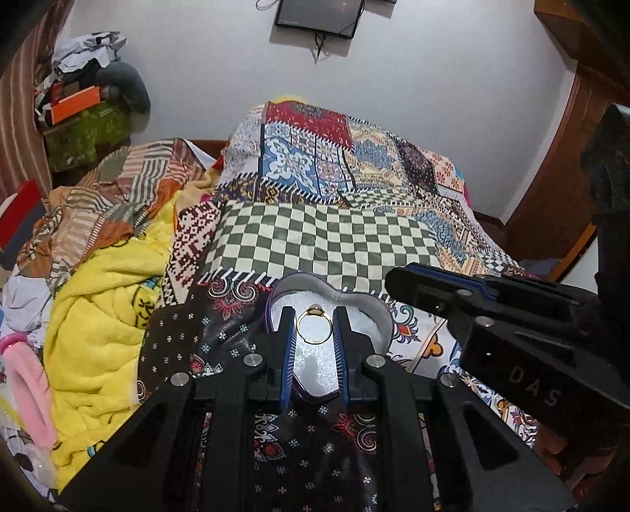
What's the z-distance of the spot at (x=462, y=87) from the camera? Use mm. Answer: approx. 1046 millimeters
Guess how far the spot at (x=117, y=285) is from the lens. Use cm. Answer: approx. 21.4 centimeters
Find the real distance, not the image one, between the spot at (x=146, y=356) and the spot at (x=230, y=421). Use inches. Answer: approx. 7.8 inches
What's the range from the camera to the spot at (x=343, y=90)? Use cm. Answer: approx. 111.7 centimeters
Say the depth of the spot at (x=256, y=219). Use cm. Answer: approx. 24.8 centimeters
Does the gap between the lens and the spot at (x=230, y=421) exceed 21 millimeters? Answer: yep
